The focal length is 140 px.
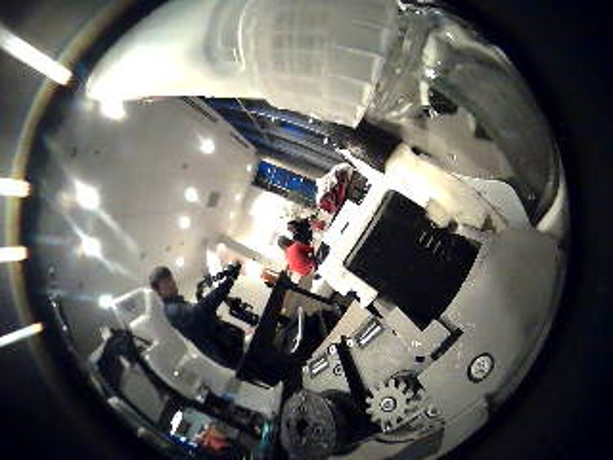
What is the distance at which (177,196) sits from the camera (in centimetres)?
310.8

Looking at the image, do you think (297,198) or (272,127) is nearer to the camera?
(272,127)

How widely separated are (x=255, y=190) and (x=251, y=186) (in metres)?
0.306

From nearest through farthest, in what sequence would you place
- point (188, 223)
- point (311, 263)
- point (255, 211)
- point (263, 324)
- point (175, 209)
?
point (263, 324) < point (311, 263) < point (175, 209) < point (188, 223) < point (255, 211)

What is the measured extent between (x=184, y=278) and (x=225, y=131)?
5294mm

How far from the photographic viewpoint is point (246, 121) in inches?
156.99

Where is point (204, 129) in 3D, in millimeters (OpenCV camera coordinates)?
(-2854, -2759, 3058)

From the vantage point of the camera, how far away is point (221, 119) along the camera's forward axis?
335.6 centimetres

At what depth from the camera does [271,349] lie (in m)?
0.543

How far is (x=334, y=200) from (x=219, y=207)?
5.287m

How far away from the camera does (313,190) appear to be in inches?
263.48

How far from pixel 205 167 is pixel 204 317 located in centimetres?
459.2

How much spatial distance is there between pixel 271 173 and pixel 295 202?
6.403 feet

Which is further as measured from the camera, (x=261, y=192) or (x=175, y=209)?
(x=261, y=192)

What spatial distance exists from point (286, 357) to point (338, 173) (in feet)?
4.864

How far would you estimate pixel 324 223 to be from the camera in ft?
5.079

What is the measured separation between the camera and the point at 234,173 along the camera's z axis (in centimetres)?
533.8

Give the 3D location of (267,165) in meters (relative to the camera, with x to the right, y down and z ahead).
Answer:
(-1.879, -3.048, 6.808)

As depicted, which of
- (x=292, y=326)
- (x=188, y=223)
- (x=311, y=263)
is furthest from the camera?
(x=188, y=223)

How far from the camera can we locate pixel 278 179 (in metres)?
6.790

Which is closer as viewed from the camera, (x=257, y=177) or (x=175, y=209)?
(x=175, y=209)

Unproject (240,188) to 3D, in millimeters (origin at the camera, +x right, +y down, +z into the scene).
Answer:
(-2927, -1723, 6153)

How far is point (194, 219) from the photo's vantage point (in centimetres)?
402.9
